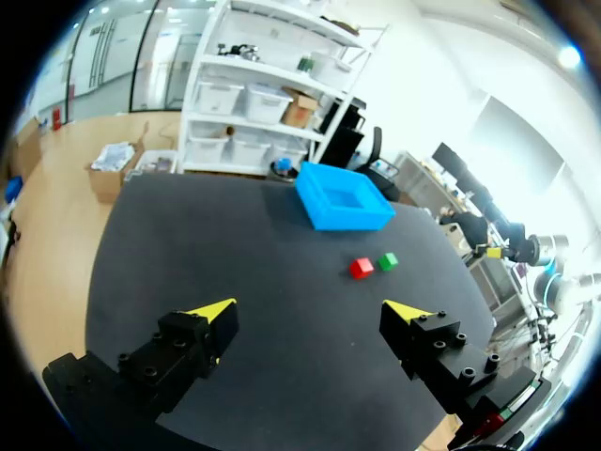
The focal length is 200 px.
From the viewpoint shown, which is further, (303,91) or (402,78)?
(402,78)

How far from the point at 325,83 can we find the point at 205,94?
84.1 cm

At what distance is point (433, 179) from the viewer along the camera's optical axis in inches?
87.19

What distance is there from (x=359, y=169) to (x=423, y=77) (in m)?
1.796

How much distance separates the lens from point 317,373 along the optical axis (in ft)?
0.729

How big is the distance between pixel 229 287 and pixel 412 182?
3.619m

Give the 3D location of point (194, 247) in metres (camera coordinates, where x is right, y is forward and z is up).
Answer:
(-0.176, 0.270, -0.027)

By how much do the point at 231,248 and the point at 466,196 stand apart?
2883 millimetres

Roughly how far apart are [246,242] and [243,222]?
4.7 cm

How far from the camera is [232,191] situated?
0.398 metres

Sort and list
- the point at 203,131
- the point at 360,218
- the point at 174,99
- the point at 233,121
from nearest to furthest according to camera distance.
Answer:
the point at 360,218 → the point at 233,121 → the point at 203,131 → the point at 174,99

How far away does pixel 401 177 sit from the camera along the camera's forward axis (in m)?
2.979

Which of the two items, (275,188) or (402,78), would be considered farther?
(402,78)

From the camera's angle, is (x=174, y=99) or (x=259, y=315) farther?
(x=174, y=99)

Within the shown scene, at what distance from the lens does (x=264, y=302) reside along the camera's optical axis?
0.269m

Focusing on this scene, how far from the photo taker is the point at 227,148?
4.614ft

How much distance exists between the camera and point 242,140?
1.371m

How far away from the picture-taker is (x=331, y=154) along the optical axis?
1.844 metres

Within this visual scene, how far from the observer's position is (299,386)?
202mm

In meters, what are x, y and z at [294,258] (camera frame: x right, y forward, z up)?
(-0.026, 0.347, -0.051)

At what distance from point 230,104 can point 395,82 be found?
1940 mm

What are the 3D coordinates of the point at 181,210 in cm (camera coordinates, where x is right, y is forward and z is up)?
(-22.5, 29.7, 3.4)

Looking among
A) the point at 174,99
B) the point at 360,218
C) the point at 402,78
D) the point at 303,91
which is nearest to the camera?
the point at 360,218
